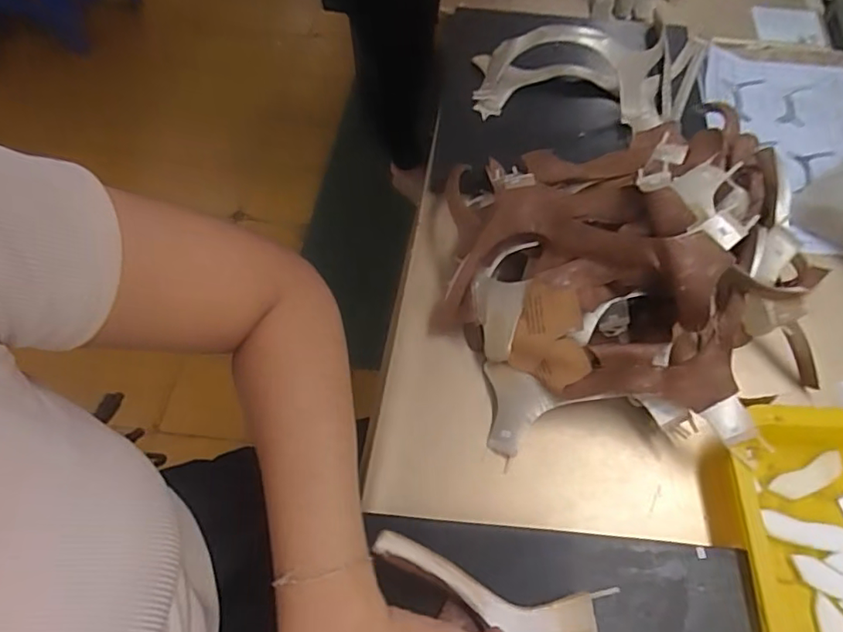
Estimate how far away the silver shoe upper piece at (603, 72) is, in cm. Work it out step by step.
Edges: (473, 63), (659, 83)
Real span ≈ 21.4 cm
Span in the image = √((659 - 473)² + (83 - 63)²) = 187 px
Focal length ≈ 560 px
Depth = focal length · real span / span in the image = 560 · 21.4 / 187 = 64.1 cm
